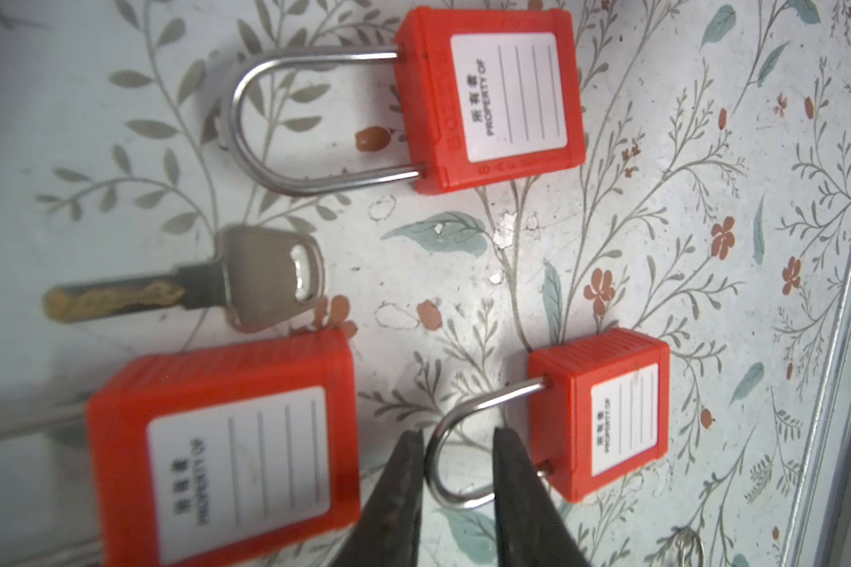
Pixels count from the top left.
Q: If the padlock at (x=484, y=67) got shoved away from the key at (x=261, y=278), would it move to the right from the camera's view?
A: yes
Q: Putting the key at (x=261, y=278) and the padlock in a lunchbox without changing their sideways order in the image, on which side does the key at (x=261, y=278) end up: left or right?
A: left
